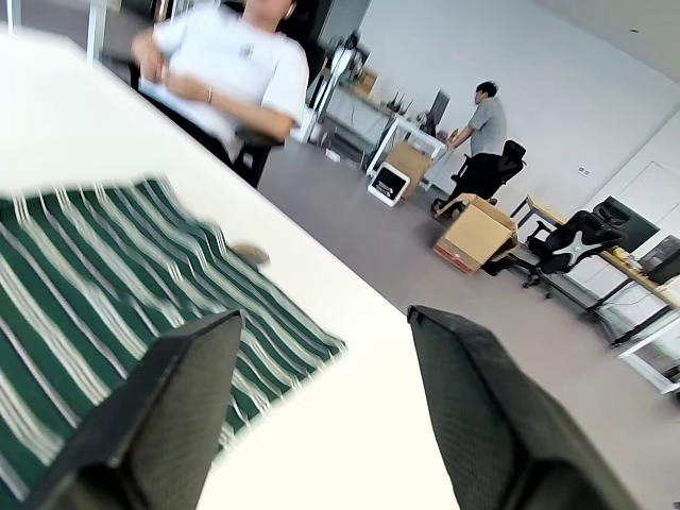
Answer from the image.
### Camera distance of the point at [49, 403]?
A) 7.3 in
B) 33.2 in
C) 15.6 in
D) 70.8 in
A

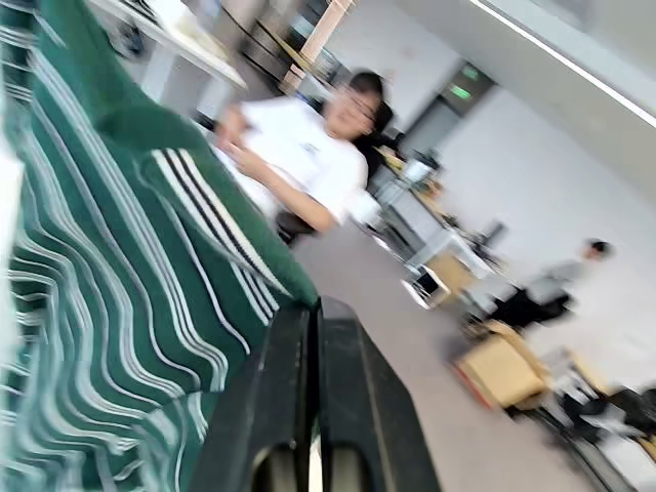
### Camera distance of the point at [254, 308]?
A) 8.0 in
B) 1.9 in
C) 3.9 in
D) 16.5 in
C

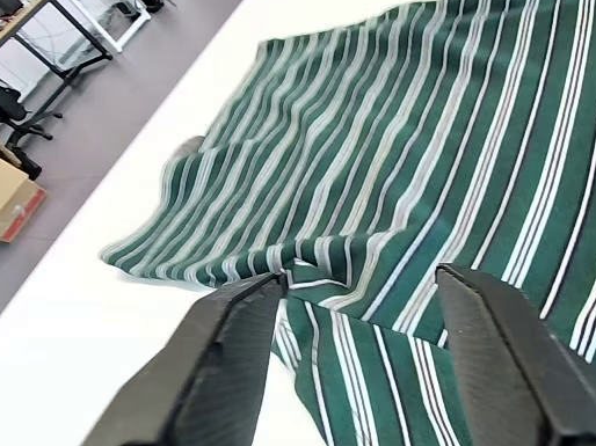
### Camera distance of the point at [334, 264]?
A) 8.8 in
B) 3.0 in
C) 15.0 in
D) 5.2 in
A

